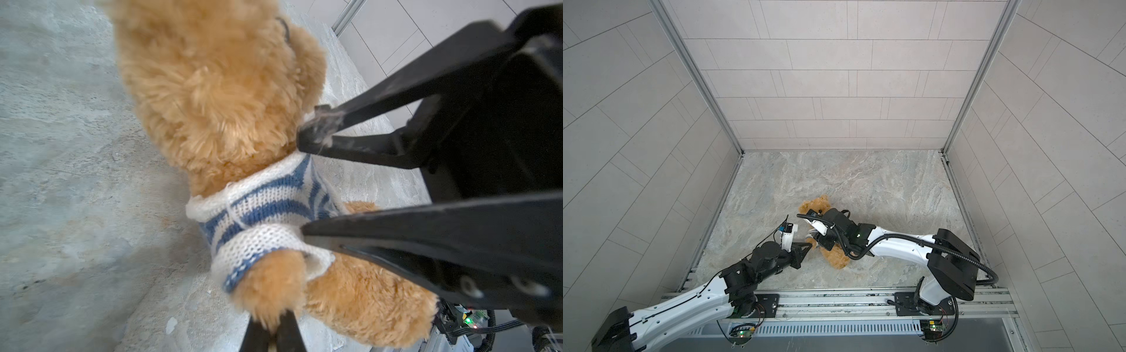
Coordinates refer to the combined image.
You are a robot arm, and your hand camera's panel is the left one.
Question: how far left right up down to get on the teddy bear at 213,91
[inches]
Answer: 0.9 inches left; 3.3 inches up.

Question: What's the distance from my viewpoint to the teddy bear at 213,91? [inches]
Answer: 3.1 inches.

